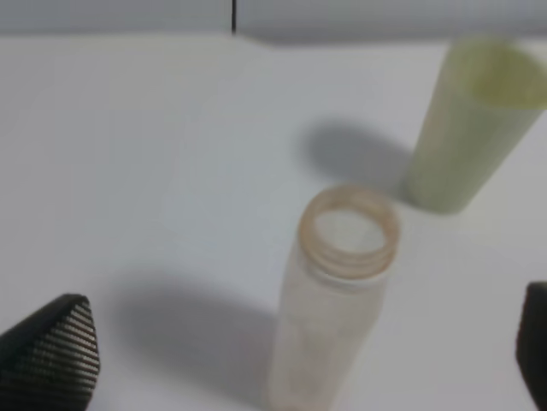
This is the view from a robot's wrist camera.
distance from the surface at (353, 234) to the surface at (244, 218) ... 16.7 centimeters
the surface at (416, 240) depth ... 32.1 centimeters
range delta the surface at (244, 52) minus the surface at (306, 124) ... 5.9 centimeters
the surface at (244, 218) z-depth ... 32.0 centimeters
Euclidean the surface at (448, 37)–the surface at (416, 240) ... 27.9 centimeters
camera-to-surface at (273, 70) distance ... 43.1 centimeters
d(the surface at (306, 124), the surface at (273, 70)) ... 7.2 centimeters
the surface at (448, 37) distance from lens ... 51.3 centimeters
